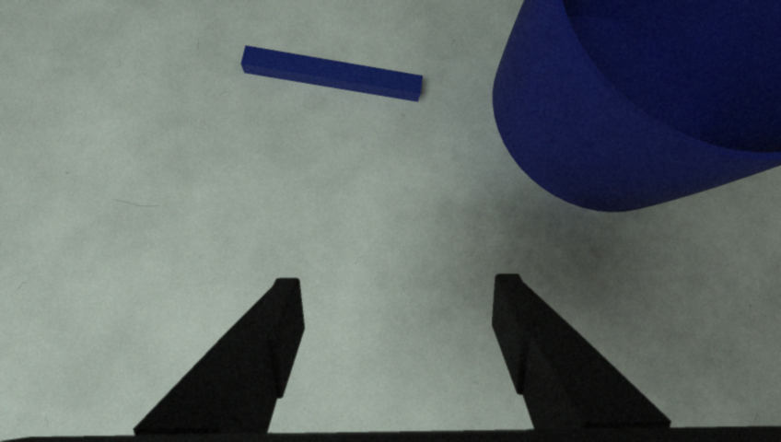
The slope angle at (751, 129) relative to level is 85°.
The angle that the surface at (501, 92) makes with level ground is 84°.
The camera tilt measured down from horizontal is 74°.
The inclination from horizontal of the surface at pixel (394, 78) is 0°.
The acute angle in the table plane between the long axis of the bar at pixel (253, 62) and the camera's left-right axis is 7°.
